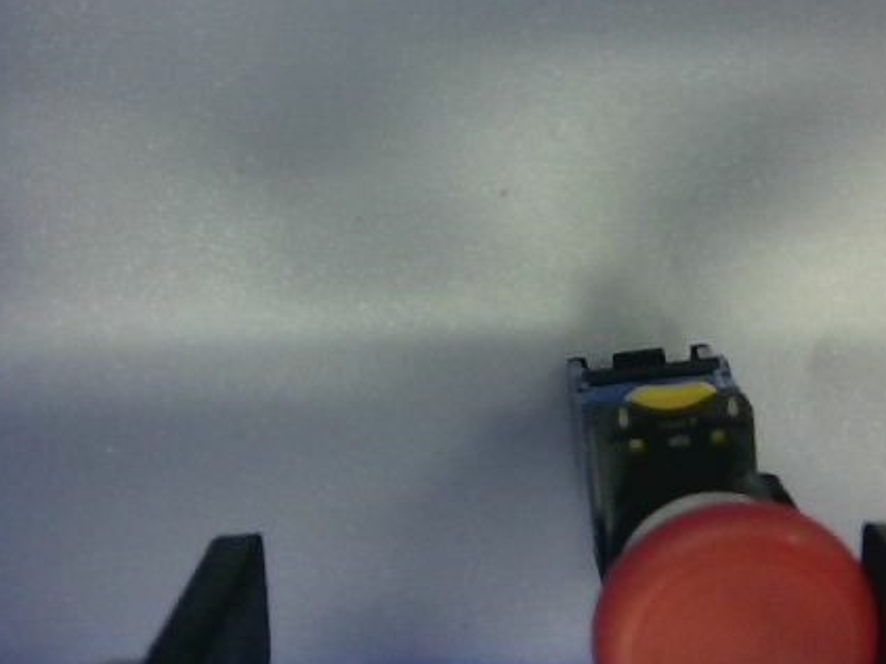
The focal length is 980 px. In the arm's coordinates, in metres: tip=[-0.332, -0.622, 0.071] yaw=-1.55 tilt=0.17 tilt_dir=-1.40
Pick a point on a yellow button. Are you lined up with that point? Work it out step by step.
Yellow button: pixel (687, 393)
Spot straight below the gripper: (556, 551)
Gap right in the image ≈ 0.029 m
Gap up in the image ≈ 0.018 m
Image right, in the arm's axes = (cos(yaw), sin(yaw)) = (cos(-1.55), sin(-1.55)) = (0.021, -1.000)
Image up, in the arm's axes = (-sin(yaw), cos(yaw)) = (1.000, 0.021)
Move = gap right × image right + gap up × image up = 0.029 × (0.021, -1.000) + 0.018 × (1.000, 0.021) = (0.019, -0.029) m
Goal = tip + move = (-0.332, -0.622) + (0.019, -0.029) = (-0.313, -0.651) m
Length of the move = √(0.019² + (-0.029)²) = 0.035 m
Lined up (within 0.02 m)? 0.035 ≥ 0.02, so no
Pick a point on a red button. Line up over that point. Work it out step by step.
Red button: pixel (740, 604)
Spot straight below the gripper: (556, 551)
Gap right in the image ≈ 0.021 m
Gap up in the image ≈ 0.001 m
Image right, in the arm's axes = (cos(yaw), sin(yaw)) = (cos(-1.55), sin(-1.55)) = (0.021, -1.000)
Image up, in the arm's axes = (-sin(yaw), cos(yaw)) = (1.000, 0.021)
Move = gap right × image right + gap up × image up = 0.021 × (0.021, -1.000) + 0.001 × (1.000, 0.021) = (0.001, -0.021) m
Goal = tip + move = (-0.332, -0.622) + (0.001, -0.021) = (-0.331, -0.643) m
Length of the move = √(0.001² + (-0.021)²) = 0.021 m
Lined up before moving (within 0.02 m)? 0.021 ≥ 0.02, so no
